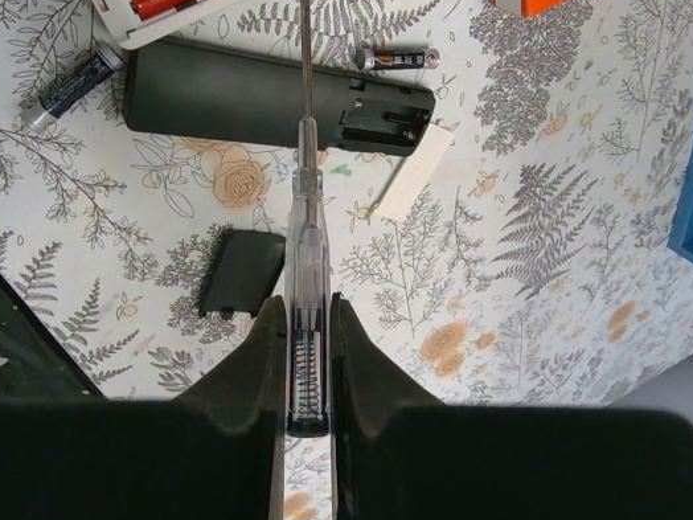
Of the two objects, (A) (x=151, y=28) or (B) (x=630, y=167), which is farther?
(B) (x=630, y=167)

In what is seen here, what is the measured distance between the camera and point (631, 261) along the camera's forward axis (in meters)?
0.515

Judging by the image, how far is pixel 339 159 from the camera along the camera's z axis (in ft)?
0.892

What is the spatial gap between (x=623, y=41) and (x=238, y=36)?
0.244 metres

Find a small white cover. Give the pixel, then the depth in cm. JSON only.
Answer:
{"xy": [414, 171], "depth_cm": 29.8}

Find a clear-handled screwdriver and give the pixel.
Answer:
(306, 237)

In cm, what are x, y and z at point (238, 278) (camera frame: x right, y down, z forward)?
(-5.9, 1.0, 28.2)

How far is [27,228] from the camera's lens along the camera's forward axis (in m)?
0.215

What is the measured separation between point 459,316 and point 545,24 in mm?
227

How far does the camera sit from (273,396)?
0.080 metres

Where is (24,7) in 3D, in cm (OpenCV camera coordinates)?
(-11.0, -8.7, 16.8)

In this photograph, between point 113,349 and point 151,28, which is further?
point 113,349

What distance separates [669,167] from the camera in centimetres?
43.9

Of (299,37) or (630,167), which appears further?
(630,167)

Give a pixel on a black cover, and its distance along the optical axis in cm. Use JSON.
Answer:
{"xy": [241, 273], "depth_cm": 28.1}

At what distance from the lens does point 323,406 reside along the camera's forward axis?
10.8 cm

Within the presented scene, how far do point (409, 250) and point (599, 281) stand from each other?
0.260 m

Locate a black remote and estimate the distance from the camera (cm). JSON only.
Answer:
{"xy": [225, 91], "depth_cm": 20.7}

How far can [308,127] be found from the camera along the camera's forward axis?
5.67 inches

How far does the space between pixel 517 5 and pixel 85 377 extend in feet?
0.967

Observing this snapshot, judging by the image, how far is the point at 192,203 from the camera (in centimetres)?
24.7
